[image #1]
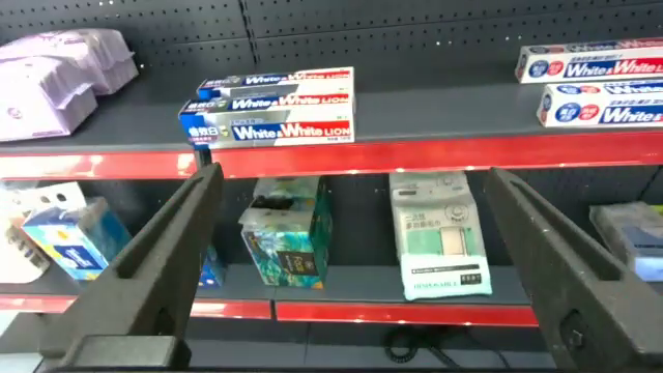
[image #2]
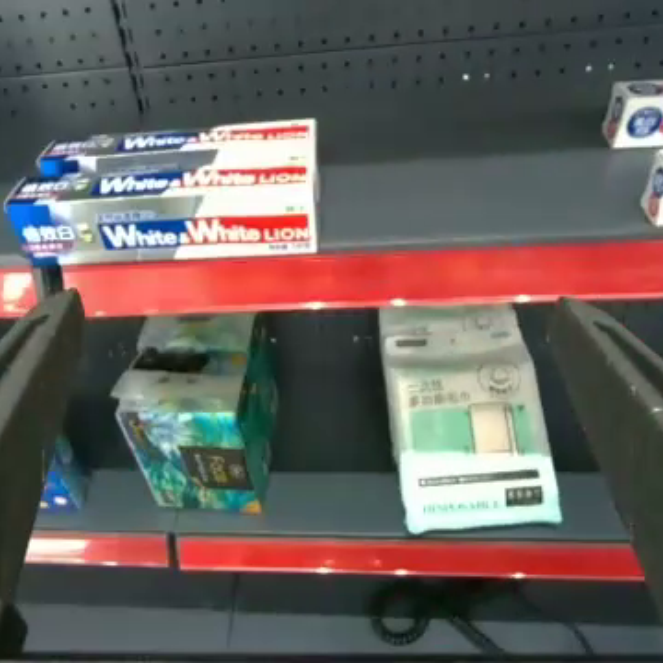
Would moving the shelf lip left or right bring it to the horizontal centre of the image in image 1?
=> left
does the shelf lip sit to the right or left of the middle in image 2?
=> right
